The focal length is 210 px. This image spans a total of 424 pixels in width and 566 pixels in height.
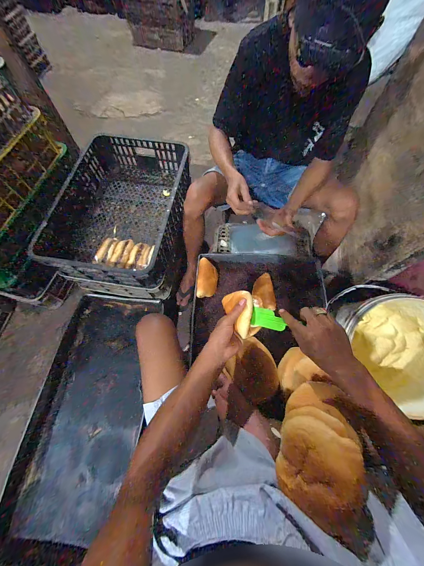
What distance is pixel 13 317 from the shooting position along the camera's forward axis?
1054 millimetres

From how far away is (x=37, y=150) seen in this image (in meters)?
0.764

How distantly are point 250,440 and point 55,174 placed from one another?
1.125 m

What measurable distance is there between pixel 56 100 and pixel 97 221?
156.1 cm

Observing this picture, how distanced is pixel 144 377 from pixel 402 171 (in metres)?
1.036

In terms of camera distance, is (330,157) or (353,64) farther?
(330,157)

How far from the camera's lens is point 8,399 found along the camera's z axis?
0.869 metres

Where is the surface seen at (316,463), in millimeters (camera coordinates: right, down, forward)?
(175, 302, 350)

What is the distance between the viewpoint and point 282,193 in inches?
33.69

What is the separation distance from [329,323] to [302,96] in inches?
29.98

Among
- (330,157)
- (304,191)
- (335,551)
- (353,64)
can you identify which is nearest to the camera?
(335,551)

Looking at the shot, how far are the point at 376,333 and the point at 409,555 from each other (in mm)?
574

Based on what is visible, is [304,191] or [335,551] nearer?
[335,551]

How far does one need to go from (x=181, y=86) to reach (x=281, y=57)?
1786mm

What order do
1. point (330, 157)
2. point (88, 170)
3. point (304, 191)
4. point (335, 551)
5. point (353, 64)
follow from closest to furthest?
1. point (335, 551)
2. point (353, 64)
3. point (330, 157)
4. point (304, 191)
5. point (88, 170)

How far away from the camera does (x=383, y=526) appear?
36.2 cm

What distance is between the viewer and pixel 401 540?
1.166 ft

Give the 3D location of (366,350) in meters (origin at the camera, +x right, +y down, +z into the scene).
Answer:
(0.600, 0.259, 0.807)

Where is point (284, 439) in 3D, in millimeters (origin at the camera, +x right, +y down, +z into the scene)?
(137, 295, 394)

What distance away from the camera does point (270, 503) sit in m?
0.360

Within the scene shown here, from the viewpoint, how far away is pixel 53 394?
78.5 cm

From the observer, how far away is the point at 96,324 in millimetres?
930
